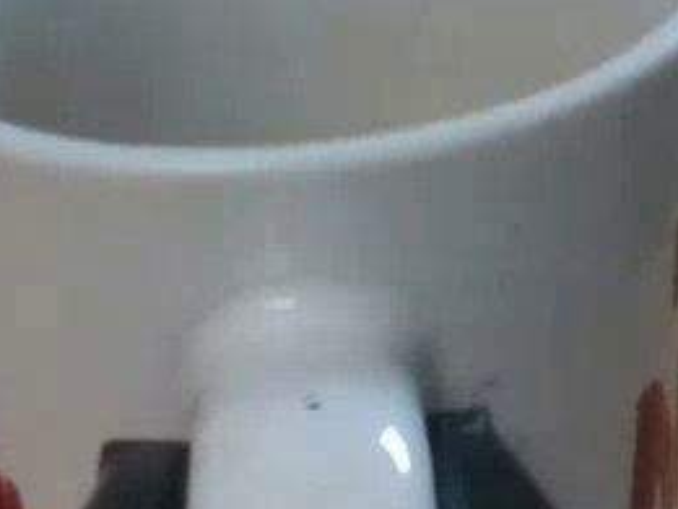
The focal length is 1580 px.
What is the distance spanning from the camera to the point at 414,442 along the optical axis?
10.7 cm

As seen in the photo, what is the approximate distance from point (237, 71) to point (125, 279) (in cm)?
6.7

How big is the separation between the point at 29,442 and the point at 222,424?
38 millimetres

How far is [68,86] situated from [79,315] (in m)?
0.056

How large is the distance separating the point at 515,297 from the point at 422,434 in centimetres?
2.2

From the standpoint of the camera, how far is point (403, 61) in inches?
7.23

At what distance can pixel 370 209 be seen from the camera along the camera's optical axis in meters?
0.118

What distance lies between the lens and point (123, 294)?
123 mm

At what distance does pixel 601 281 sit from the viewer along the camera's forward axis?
134 mm

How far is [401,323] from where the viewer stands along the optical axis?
0.399ft

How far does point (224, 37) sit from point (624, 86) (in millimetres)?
67

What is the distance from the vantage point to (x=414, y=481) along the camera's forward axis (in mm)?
103

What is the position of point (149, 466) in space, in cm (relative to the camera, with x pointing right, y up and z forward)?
(-1.3, -1.4, 10.5)

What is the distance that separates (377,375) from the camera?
114 millimetres

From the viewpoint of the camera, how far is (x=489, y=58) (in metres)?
0.180

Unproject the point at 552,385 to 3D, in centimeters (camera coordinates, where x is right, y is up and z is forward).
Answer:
(1.8, -1.1, 13.7)

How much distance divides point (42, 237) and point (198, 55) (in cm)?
6.4

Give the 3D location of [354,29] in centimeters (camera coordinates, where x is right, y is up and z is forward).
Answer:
(0.2, 2.6, 18.3)
